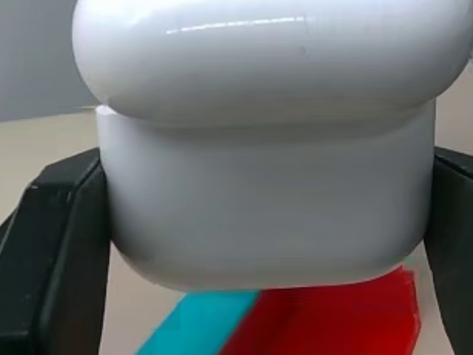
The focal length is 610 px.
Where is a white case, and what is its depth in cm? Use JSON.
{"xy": [268, 85], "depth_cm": 7.3}
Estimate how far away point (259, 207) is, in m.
0.087
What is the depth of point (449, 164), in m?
0.089
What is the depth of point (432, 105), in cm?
8.5
